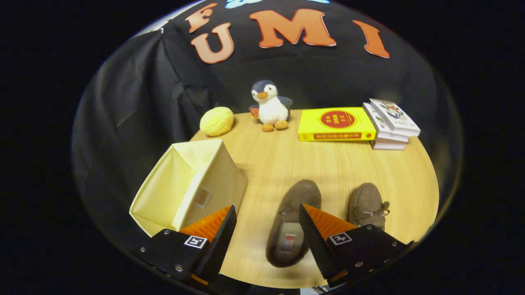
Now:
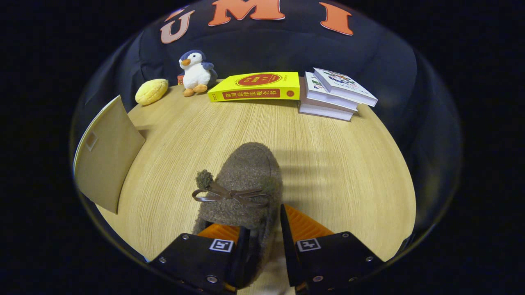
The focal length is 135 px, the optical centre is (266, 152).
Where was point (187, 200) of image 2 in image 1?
hidden
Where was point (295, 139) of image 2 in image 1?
[377, 174]
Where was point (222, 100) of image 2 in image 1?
[311, 140]
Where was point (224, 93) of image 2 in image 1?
[315, 134]
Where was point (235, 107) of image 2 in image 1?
[326, 147]
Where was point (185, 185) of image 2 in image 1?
hidden
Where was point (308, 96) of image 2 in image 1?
[379, 135]
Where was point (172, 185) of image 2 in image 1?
hidden
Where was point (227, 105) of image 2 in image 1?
[317, 145]
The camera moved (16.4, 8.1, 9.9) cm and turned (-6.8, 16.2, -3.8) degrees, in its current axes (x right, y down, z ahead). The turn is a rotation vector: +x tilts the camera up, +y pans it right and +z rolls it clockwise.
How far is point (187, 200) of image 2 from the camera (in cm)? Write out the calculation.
In image 1: hidden, so can't triangulate
Depth by eye ≈ 17.7 cm
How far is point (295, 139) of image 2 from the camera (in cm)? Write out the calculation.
In image 1: (377, 174)
Lens distortion: too large to triangulate
Depth by eye ≈ 26.9 cm
